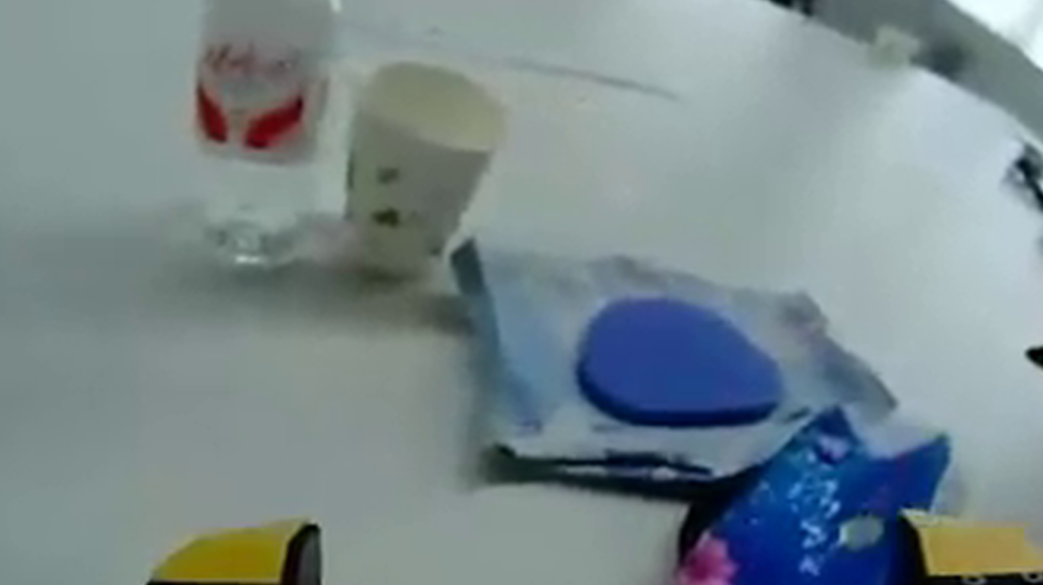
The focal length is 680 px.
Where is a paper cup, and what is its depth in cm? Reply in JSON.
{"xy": [405, 160], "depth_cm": 26.1}
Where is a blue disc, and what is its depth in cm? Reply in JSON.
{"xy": [666, 364], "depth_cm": 31.0}
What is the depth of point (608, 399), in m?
0.280
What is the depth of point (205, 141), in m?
0.232
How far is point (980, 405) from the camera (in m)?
0.412
